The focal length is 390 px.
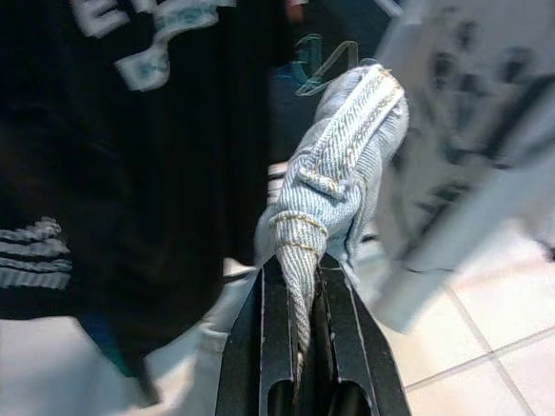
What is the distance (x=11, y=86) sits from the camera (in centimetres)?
22.1

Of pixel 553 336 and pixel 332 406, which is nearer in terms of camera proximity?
pixel 332 406

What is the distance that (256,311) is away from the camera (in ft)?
0.254

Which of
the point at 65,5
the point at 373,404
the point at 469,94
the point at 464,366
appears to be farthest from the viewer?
the point at 464,366

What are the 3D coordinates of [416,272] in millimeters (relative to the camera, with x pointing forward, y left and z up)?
(463, -167, -78)

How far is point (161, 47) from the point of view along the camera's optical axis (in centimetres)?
31.0

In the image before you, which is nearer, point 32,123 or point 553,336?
point 32,123

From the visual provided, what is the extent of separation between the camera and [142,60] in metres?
0.301

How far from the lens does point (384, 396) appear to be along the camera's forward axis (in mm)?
64

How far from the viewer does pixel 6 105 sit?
0.221m

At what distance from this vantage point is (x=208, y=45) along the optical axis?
348 millimetres

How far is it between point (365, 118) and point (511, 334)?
3.074ft

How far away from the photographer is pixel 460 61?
40.0 cm

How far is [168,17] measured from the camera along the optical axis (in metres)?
0.303

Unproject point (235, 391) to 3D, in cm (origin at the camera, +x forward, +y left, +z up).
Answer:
(6.5, 0.7, -3.1)

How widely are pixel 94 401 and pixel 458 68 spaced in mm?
843

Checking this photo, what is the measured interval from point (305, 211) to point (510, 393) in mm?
917

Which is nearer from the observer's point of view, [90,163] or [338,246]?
[338,246]

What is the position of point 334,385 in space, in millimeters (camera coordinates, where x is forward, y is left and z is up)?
(67, -10, -31)

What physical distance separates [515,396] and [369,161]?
2.974ft

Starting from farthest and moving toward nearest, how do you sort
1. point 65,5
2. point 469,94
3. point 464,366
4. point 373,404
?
point 464,366 > point 469,94 > point 65,5 > point 373,404

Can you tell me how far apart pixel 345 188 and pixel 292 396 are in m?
0.055
